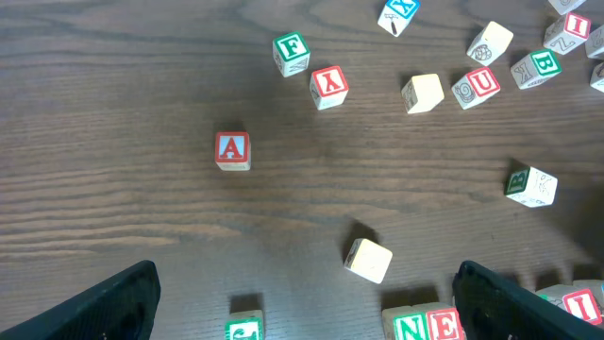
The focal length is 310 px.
Input: You're looking through the wrist camera. How would you move to aim straight at the block seen at (492, 42)?
A) 0.212 meters right, 0.052 meters down
B) 0.212 meters right, 0.052 meters up
C) 0.212 meters left, 0.052 meters down
D) 0.212 meters left, 0.052 meters up
Output: B)
Input: If I wanted my jaws lined up with the green-lettered cube seen at (531, 184), how far would I slide sideways?
A) 0.228 meters left
B) 0.228 meters right
Output: B)
